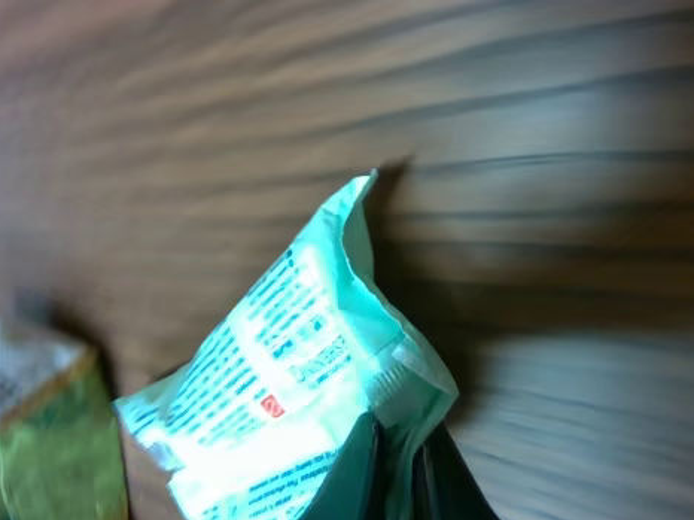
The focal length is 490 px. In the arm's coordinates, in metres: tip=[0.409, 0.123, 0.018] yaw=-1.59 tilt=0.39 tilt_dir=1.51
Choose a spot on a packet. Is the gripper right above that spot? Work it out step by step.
Packet: pixel (24, 459)
Going straight down, the gripper lands at: (440, 371)
Offset right in the image ~ -0.131 m
Offset up in the image ~ -0.053 m
Image right, in the arm's axes = (cos(yaw), sin(yaw)) = (cos(-1.59), sin(-1.59)) = (-0.019, -1.000)
Image up, in the arm's axes = (-sin(yaw), cos(yaw)) = (1.000, -0.019)
Move = offset right * image right + offset up * image up = -0.131 * (-0.019, -1.000) + (-0.053) * (1.000, -0.019) = (-0.051, 0.132) m
New position = tip + move = (0.409, 0.123) + (-0.051, 0.132) = (0.358, 0.255) m
Distance to move = sqrt((-0.051)**2 + 0.132**2) = 0.142 m
Lined up (within 0.02 m)? 0.142 >= 0.02, so no
